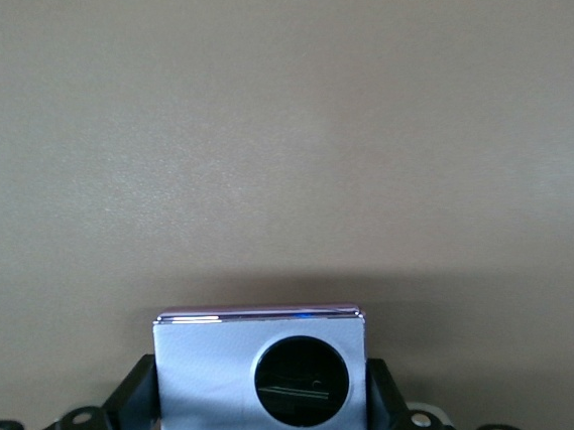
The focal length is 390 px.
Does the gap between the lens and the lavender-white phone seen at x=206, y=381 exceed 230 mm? No.
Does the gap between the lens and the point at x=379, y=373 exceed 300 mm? No.
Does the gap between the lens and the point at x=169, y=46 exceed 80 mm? Yes.
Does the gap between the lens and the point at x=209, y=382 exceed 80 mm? Yes.
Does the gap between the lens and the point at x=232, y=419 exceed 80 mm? Yes.
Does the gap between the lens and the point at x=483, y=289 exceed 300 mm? No.
